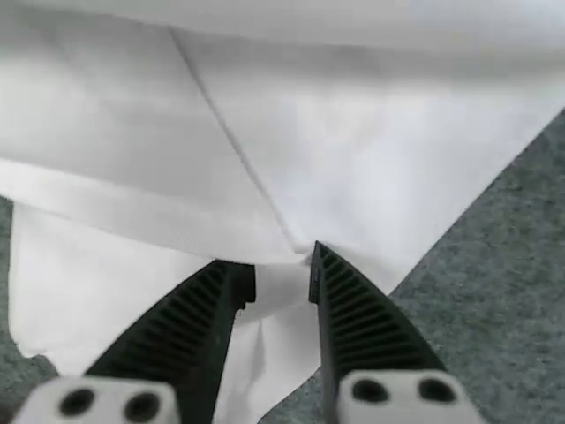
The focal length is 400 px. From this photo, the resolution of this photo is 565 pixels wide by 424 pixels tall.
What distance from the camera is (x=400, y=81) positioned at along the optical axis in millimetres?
112

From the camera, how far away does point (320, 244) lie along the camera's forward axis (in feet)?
0.420

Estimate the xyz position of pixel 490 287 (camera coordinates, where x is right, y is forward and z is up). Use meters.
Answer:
(0.075, 0.142, -0.029)

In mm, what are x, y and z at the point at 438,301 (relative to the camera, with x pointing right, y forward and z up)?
(59, 149, -36)

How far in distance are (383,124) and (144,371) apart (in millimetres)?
90

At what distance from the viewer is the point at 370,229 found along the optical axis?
130 mm

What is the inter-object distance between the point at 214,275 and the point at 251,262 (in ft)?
0.060

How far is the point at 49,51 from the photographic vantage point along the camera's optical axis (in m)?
0.115

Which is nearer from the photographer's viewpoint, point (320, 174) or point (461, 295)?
point (320, 174)

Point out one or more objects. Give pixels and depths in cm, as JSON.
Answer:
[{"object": "white shirt", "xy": [309, 115], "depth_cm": 11.9}]

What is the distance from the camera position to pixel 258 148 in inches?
4.78

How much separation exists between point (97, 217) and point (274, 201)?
5.9 centimetres

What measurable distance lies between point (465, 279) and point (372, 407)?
3.44 inches

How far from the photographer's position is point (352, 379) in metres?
0.077

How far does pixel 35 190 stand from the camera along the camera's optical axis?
134 mm

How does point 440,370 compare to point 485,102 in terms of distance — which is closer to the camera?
point 440,370

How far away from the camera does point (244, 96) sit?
0.119 m
